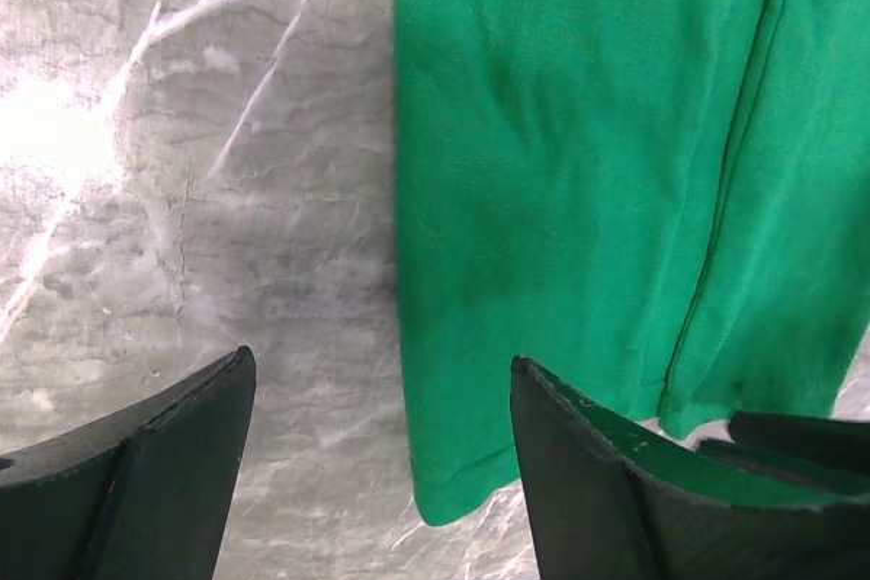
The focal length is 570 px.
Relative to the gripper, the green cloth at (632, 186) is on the right.
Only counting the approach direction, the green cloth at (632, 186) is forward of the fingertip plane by 3 inches.
